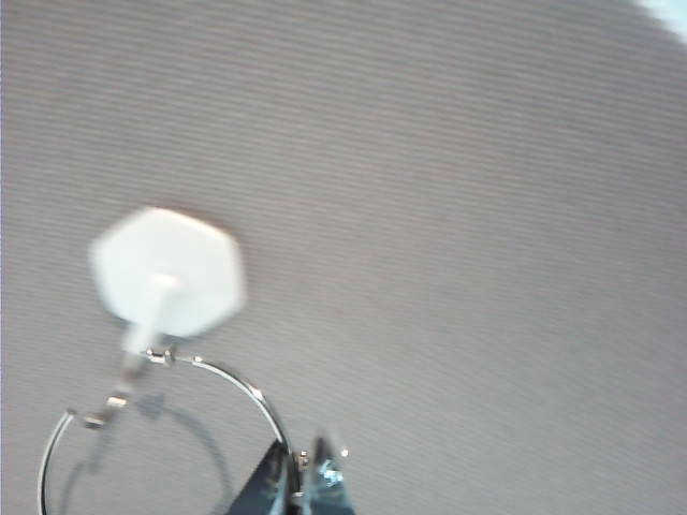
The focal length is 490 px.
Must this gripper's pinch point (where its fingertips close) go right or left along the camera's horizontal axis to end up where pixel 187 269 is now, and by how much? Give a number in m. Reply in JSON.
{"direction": "left", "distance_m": 0.027}

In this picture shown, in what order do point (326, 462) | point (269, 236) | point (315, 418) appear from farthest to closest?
point (315, 418) → point (269, 236) → point (326, 462)

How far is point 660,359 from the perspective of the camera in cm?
12.3

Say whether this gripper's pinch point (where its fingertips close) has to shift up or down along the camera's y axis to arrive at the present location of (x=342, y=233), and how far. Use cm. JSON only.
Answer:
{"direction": "up", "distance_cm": 4.2}

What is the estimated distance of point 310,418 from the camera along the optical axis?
0.132 meters

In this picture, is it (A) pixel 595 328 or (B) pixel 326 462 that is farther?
(A) pixel 595 328

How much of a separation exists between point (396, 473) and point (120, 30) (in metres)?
0.128

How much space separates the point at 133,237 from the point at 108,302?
1.9cm

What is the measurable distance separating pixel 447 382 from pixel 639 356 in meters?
0.048

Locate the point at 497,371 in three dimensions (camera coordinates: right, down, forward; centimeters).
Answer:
(3.8, 3.0, 12.5)

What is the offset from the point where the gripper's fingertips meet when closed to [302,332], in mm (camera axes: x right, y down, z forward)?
(-3, -18, 25)

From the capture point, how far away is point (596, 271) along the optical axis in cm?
11.2

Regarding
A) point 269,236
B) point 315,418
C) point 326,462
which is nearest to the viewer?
point 326,462

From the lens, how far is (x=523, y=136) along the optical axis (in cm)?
9.8

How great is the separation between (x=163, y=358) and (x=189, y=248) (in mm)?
34

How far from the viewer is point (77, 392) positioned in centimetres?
12.7

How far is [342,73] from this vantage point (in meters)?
0.094

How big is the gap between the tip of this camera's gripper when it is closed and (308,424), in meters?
0.038

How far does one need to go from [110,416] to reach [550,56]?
0.134m

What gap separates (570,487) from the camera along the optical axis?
5.64 inches

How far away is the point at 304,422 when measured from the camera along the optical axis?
132mm

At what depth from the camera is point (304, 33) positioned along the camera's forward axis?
90mm

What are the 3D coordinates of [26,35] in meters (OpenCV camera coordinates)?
(-0.060, -0.041, 0.090)

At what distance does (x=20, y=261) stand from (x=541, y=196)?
0.116m

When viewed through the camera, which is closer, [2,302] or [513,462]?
[2,302]

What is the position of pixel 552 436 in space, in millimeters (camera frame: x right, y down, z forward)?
(56, 50, 135)

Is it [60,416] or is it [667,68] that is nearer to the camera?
[667,68]
